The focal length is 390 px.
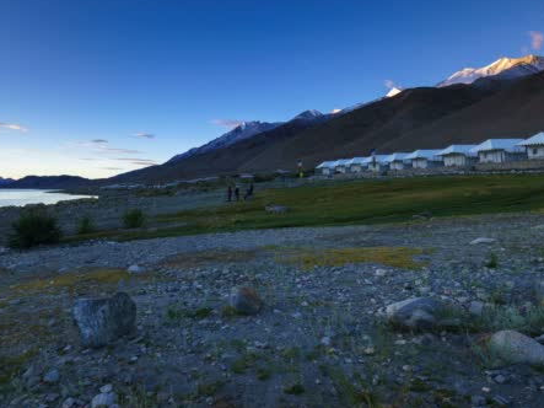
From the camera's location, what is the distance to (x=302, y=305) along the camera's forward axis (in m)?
7.75

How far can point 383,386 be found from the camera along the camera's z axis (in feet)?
14.8

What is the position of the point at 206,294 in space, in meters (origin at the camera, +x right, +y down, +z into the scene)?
(-1.53, 2.10, 9.03)

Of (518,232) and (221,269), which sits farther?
(518,232)

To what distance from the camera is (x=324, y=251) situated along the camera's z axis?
13826 millimetres

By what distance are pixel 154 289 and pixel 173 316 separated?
2.85 meters

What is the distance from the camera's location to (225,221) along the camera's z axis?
89.3ft

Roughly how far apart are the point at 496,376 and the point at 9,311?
365 inches

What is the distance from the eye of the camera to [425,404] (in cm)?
413

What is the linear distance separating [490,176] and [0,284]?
5233 cm

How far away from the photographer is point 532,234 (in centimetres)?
1425

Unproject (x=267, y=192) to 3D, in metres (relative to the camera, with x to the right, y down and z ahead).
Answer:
(-0.81, -1.66, 56.70)

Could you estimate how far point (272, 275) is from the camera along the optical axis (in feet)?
34.8

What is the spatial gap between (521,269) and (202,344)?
768 cm

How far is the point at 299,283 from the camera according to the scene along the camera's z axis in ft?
31.5

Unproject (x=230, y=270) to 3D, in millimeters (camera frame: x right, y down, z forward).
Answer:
(-1248, 1979, 11500)

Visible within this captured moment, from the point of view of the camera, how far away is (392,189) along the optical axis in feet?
144

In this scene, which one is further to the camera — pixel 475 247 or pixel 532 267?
pixel 475 247

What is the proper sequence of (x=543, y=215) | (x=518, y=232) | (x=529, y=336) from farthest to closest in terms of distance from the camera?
(x=543, y=215) > (x=518, y=232) > (x=529, y=336)

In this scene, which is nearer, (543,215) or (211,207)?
(543,215)

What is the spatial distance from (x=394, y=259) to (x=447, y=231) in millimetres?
6567

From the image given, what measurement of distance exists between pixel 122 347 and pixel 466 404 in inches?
183

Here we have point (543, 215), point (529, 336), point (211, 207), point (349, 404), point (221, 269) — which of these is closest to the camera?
point (349, 404)
